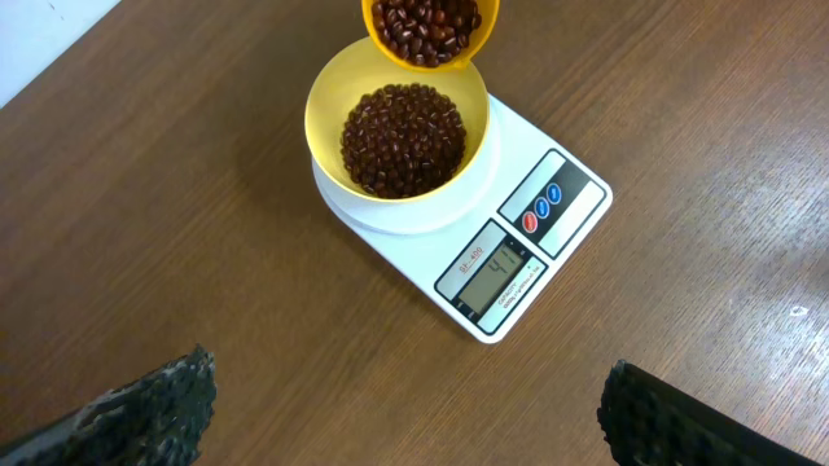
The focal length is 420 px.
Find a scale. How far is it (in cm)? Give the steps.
Location: (482, 253)
Edge pixels: (393, 266), (521, 118)
Apparent span = sqrt((521 - 393)^2 + (266 - 118)^2) = 196 px
True span ≈ 15.2 cm
Depth = focal length * true span / apparent span = 420 * 15.2 / 196 = 32.6 cm
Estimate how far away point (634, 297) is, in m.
0.314
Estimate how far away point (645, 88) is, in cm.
35.1
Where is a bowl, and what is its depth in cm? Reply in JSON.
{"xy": [358, 71], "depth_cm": 29.9}
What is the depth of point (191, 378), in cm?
8.6
